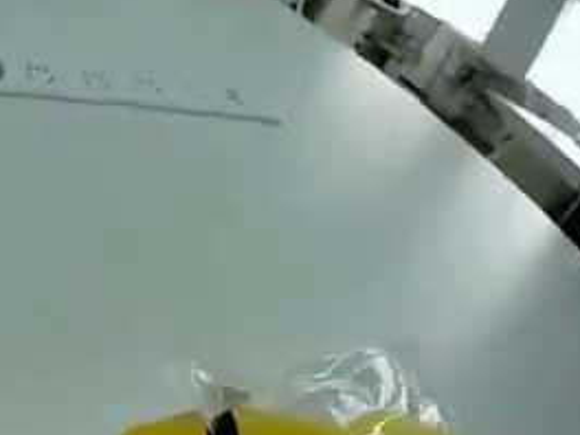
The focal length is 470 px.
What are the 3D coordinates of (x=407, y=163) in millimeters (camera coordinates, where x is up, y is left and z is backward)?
(55, -124, -476)

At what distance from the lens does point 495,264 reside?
390 millimetres

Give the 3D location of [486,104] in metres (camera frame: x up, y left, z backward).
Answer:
(1.162, -2.139, -4.577)

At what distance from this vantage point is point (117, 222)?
20.7 centimetres

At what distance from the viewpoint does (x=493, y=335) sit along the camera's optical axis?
0.293 m

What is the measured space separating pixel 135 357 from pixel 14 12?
0.350 metres

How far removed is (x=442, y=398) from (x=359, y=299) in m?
0.072

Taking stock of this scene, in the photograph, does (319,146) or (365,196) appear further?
(319,146)

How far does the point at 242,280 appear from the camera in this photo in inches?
8.66

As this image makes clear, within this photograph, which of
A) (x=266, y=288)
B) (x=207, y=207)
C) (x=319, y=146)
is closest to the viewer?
(x=266, y=288)

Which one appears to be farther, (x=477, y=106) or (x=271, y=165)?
(x=477, y=106)

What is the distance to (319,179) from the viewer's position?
347mm

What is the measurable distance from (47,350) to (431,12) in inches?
226.61

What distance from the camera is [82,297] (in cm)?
16.5

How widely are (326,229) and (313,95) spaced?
256mm

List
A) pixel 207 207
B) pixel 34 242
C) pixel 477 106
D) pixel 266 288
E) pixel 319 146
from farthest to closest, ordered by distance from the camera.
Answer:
pixel 477 106
pixel 319 146
pixel 207 207
pixel 266 288
pixel 34 242

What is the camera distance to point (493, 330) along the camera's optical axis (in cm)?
29.9

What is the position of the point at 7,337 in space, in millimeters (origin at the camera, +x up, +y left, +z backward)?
(-43, 95, -135)

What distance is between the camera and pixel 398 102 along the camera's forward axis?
0.694m

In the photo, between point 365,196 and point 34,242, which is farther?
point 365,196

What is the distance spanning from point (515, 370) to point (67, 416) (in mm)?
268

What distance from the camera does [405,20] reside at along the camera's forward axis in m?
4.524

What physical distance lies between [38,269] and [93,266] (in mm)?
24
